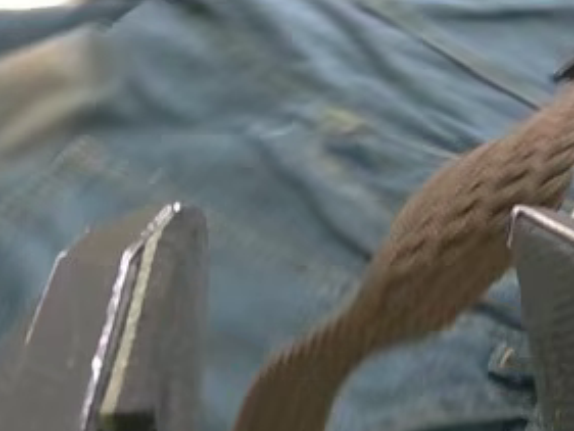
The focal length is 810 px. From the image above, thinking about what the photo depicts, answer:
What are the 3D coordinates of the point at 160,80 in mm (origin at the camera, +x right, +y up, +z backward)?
(-60, 64, -384)

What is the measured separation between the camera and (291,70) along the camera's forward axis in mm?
390

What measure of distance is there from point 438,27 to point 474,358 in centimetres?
21.9

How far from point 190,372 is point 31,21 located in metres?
0.388

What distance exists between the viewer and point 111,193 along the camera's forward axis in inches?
12.98

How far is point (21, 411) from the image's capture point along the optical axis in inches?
2.37

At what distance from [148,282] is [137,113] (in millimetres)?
306

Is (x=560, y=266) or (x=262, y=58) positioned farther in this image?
(x=262, y=58)

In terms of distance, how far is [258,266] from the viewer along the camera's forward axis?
30.2cm

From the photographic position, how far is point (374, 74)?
0.393 metres

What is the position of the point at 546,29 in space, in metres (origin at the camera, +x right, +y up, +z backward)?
(0.138, 0.099, -0.429)

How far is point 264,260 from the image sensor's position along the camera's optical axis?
30.5 cm

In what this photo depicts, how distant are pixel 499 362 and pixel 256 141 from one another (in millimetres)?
151

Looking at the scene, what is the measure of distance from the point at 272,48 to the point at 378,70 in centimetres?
5.4

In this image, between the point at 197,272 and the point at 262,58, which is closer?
the point at 197,272

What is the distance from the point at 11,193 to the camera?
32.6 centimetres

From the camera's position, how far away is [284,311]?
285 millimetres

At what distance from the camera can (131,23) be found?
40.4 centimetres

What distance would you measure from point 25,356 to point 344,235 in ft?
0.826

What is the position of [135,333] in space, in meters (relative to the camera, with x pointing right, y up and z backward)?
(-0.012, -0.010, -0.066)

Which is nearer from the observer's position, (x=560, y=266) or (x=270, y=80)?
(x=560, y=266)
